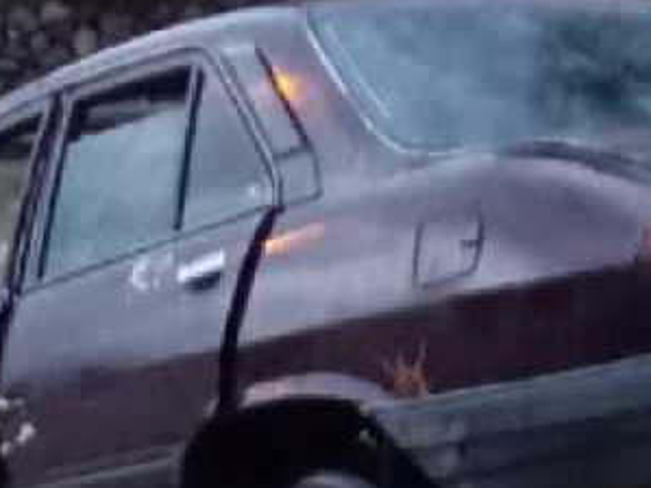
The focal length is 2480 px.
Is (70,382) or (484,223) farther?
(70,382)

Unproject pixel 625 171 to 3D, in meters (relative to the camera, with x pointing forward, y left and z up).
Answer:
(4.20, -0.50, 0.12)

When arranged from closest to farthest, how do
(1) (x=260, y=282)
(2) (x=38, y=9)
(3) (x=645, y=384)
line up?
(3) (x=645, y=384) < (1) (x=260, y=282) < (2) (x=38, y=9)

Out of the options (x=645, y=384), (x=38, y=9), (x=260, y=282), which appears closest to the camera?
(x=645, y=384)

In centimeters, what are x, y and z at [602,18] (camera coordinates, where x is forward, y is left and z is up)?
(532, -59, 48)

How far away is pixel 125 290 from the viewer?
206 inches

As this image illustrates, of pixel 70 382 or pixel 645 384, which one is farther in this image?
pixel 70 382

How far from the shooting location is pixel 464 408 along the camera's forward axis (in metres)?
4.29

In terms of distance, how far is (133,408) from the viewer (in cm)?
512

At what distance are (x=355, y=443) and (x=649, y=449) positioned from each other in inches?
31.9

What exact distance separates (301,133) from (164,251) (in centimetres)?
47

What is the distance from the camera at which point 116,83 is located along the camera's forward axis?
5600mm

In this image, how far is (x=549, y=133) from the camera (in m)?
4.74

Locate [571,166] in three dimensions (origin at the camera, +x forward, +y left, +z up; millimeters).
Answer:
(4244, -418, 131)

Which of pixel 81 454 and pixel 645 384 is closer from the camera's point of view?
pixel 645 384

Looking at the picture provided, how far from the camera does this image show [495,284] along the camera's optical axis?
423 centimetres

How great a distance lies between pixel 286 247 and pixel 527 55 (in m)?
0.70

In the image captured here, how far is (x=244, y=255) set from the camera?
15.9ft

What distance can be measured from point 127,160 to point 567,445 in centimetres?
170

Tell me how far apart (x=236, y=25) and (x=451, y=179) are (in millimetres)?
1026

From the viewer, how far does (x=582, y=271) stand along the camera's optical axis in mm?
4097

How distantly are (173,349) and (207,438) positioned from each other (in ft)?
0.67

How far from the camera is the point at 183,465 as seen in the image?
4.98m
